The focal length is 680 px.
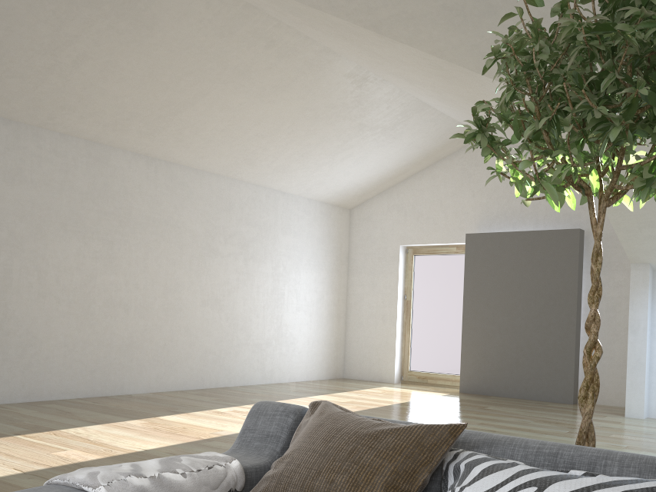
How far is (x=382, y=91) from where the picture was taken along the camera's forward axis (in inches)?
321

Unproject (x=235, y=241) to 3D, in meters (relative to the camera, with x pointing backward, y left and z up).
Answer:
(-9.23, 1.23, 0.06)

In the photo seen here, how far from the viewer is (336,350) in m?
10.9

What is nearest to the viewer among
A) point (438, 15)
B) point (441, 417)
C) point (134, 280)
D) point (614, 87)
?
point (614, 87)

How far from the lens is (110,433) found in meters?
5.28

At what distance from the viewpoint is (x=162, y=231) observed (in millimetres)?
8290

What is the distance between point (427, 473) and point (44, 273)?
6.36 m

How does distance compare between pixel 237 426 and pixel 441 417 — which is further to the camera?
pixel 441 417

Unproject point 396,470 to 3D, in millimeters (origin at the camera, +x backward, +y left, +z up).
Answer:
(-1557, -161, -526)

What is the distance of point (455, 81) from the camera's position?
6.28m

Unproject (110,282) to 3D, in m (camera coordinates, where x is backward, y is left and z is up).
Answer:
(-7.70, 2.42, -0.41)

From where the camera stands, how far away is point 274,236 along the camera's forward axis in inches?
387

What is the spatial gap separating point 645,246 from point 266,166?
4.76 meters

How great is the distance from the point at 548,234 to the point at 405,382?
3.29 m

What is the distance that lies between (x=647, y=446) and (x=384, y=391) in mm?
4128

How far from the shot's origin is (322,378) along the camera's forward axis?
10.6 metres

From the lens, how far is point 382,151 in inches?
379

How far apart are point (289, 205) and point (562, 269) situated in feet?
13.0

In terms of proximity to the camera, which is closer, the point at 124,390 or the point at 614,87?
the point at 614,87

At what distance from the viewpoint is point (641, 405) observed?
725 cm

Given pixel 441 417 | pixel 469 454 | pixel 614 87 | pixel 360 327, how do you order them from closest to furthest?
1. pixel 469 454
2. pixel 614 87
3. pixel 441 417
4. pixel 360 327

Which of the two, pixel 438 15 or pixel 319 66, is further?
pixel 319 66

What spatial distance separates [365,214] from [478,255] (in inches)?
91.7
